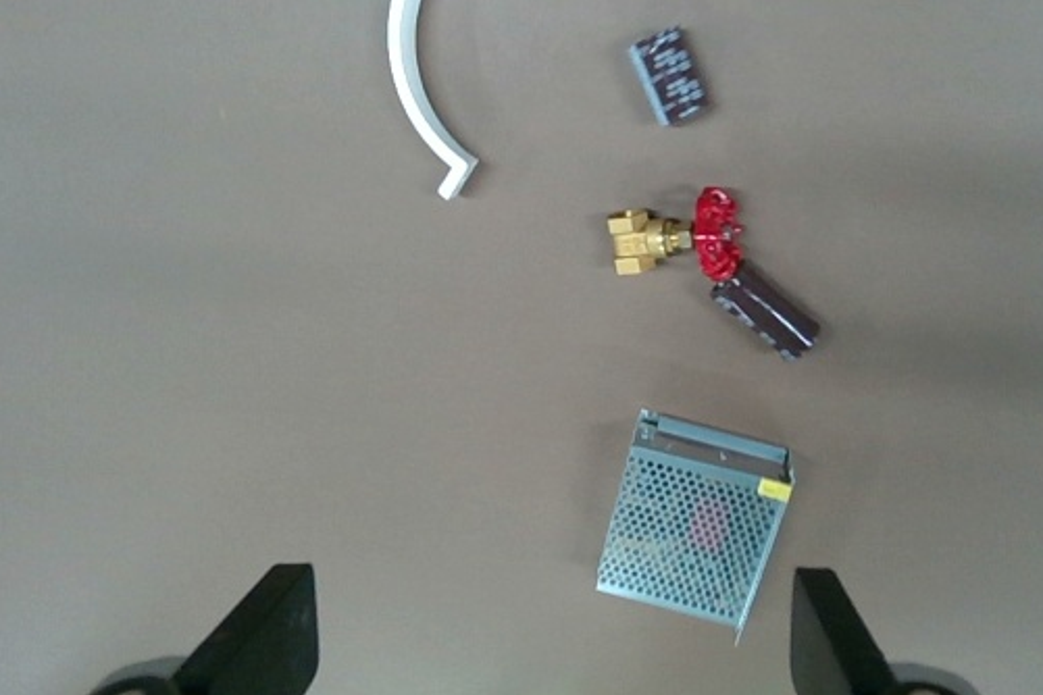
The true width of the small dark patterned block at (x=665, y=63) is 3 cm.
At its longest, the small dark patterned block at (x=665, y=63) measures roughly 5 cm.
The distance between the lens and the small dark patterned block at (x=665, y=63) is 43 cm.
